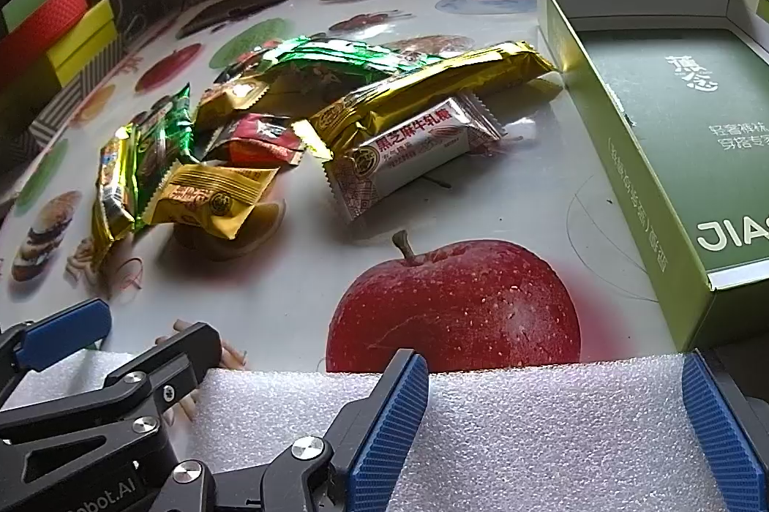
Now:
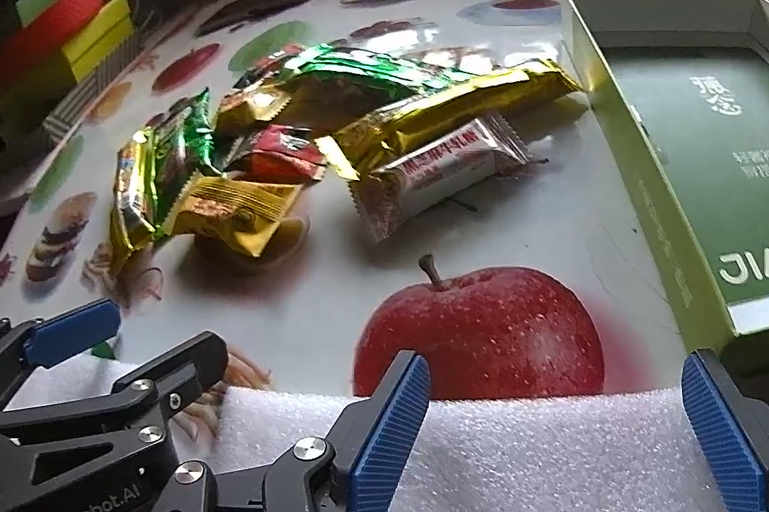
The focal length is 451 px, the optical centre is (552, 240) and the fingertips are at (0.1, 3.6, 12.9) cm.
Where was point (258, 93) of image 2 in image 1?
[237, 84]
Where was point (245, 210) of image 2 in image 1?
[222, 195]
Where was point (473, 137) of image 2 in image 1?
[446, 115]
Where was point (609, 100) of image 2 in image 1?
[584, 80]
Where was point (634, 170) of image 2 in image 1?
[609, 145]
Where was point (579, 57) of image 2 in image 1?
[554, 40]
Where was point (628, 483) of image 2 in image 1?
[608, 453]
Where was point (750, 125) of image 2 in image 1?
[727, 101]
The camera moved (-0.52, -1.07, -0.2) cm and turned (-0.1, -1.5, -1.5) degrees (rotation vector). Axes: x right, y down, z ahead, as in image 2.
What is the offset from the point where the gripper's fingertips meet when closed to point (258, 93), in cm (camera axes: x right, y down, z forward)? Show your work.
Match in image 1: (237, 84)
Lens distortion: too large to triangulate
Estimated depth ≈ 21.3 cm
Right of the camera ≈ -17.2 cm
Down from the camera ≈ -8.6 cm
From the fingertips = (right, down, depth) - fingertips = (-17.2, -8.6, 21.3) - (0.1, 3.6, 12.9) = (-17.3, -12.2, 8.4) cm
Is that point where the fingertips would close? no
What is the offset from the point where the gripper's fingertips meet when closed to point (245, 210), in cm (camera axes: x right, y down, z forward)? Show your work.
Match in image 1: (222, 195)
Lens distortion: too large to triangulate
Estimated depth ≈ 16.2 cm
Right of the camera ≈ -13.2 cm
Down from the camera ≈ -1.3 cm
From the fingertips = (right, down, depth) - fingertips = (-13.2, -1.3, 16.2) - (0.1, 3.6, 12.9) = (-13.3, -4.9, 3.3) cm
Is that point where the fingertips would close? no
